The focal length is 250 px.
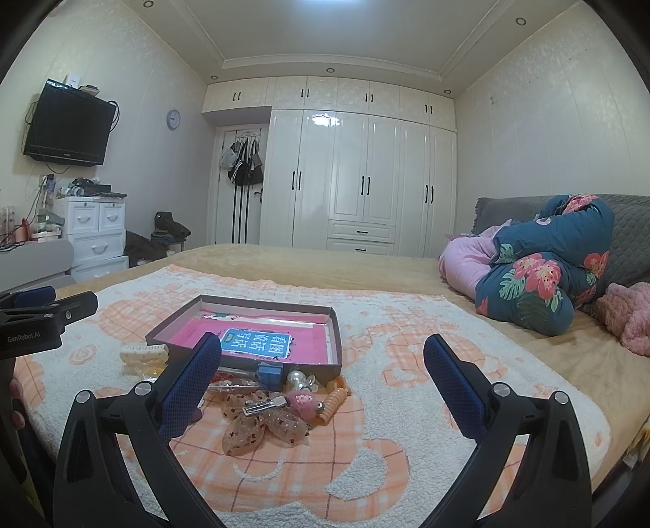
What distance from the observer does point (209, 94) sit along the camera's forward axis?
2.533 m

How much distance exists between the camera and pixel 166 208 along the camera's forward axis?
7.704 feet

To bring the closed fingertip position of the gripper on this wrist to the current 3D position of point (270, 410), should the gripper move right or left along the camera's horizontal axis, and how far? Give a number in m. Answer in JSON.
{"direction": "left", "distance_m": 0.053}

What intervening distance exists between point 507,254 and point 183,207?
124.55 inches

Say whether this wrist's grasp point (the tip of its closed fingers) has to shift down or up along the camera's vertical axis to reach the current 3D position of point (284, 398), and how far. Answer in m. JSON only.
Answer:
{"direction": "down", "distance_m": 0.106}

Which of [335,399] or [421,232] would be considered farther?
[421,232]

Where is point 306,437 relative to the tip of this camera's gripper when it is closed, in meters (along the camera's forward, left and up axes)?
(0.085, 0.018, -0.139)

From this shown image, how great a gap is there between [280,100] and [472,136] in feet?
7.700

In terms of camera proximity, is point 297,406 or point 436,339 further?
point 297,406

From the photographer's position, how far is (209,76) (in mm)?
2305

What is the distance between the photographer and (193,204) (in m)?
2.929

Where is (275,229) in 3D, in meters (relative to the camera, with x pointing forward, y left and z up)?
(2.864, 0.552, 0.447)

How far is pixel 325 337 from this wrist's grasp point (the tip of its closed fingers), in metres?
0.353

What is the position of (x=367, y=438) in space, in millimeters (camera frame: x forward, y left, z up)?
(217, -47, -180)

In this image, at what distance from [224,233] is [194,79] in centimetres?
226.7

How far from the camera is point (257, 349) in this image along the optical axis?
0.396 m

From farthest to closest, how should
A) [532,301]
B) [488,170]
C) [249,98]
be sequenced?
[249,98]
[488,170]
[532,301]

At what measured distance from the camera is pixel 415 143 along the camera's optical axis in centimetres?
262.9

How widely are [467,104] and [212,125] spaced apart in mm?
3472

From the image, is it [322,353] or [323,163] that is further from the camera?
[323,163]

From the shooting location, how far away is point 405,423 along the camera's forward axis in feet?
0.770

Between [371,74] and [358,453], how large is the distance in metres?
3.379

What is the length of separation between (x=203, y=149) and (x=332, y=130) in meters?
1.787

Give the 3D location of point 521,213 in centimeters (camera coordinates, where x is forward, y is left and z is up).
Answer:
(134.8, -143.6, 39.1)

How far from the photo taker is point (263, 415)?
0.213 m

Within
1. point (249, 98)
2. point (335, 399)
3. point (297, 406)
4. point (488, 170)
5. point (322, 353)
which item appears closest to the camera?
point (297, 406)

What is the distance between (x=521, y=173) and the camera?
1499 mm
